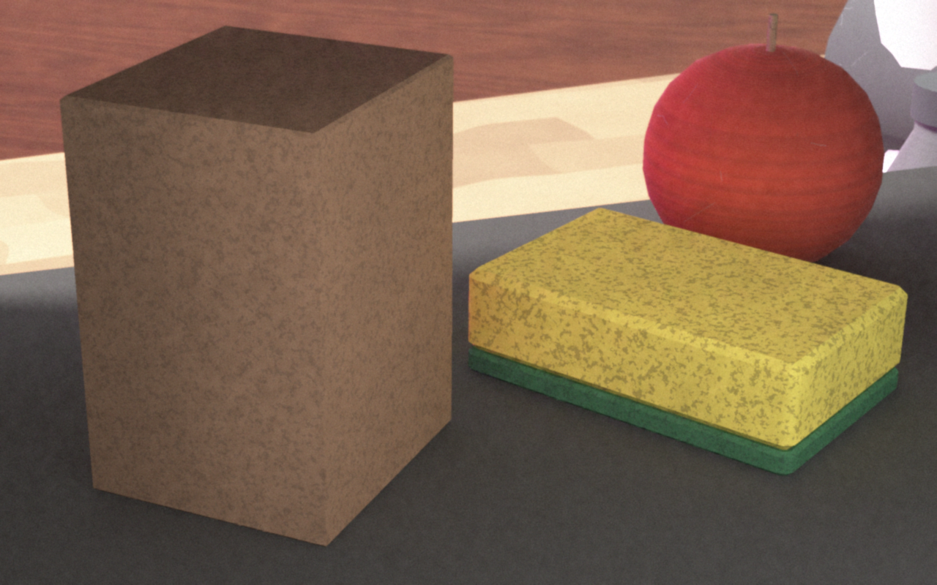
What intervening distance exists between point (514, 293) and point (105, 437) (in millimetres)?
104

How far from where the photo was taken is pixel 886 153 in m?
0.802

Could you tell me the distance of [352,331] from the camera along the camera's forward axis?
1.146 ft

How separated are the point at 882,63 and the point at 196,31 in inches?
110.02

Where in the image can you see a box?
[263,273]

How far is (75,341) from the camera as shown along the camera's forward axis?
447 mm

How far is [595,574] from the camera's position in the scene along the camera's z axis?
1.142 ft

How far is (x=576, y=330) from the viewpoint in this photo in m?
0.407

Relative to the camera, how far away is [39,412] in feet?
1.347

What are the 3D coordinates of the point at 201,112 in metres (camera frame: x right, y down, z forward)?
(-0.051, -0.035, 0.333)

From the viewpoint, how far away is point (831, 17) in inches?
121.95

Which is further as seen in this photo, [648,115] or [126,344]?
[648,115]

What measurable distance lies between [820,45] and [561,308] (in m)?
2.817

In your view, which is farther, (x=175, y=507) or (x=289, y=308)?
(x=175, y=507)

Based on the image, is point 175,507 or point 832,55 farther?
point 832,55

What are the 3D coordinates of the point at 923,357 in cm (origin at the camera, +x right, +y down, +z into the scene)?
(11.6, 1.7, 44.3)

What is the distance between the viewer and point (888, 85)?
0.776m

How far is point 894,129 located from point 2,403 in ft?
1.600
